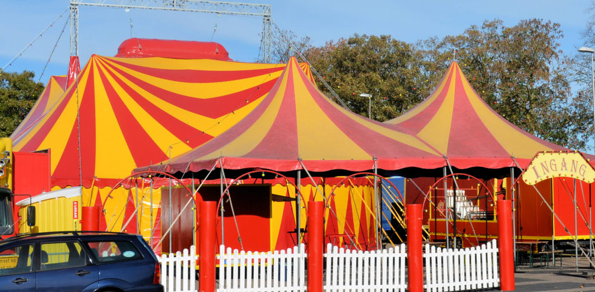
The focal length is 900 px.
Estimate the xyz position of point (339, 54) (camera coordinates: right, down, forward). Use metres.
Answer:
(2.25, -4.86, 47.71)

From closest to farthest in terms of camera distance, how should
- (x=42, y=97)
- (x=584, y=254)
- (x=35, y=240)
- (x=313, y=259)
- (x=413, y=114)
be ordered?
(x=35, y=240) → (x=313, y=259) → (x=584, y=254) → (x=413, y=114) → (x=42, y=97)

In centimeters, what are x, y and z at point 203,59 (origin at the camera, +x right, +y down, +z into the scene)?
(-291, -271, 2856)

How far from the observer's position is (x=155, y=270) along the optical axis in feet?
45.7

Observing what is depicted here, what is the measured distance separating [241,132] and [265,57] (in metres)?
25.0

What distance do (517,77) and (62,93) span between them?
18.7 meters

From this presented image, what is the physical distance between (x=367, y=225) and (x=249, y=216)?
5.76m

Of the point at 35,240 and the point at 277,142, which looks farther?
the point at 277,142

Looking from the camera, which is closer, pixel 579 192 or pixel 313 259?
pixel 313 259

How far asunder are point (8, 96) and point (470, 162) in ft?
141

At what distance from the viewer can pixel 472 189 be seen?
28178 mm

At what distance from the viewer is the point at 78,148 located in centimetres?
2575

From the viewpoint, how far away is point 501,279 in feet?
59.1

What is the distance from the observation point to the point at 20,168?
737 inches

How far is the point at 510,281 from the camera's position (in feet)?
59.1

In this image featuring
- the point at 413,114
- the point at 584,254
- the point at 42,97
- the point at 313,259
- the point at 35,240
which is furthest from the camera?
the point at 42,97

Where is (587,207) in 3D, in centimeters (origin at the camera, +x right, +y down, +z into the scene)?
(861, 186, 2620)

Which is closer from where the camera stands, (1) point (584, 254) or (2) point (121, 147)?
(1) point (584, 254)

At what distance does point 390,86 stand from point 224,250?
29.7 m

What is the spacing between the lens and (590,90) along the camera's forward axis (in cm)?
3672

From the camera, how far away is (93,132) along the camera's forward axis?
25839mm

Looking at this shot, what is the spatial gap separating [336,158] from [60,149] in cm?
1019

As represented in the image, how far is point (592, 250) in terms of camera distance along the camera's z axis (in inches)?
825
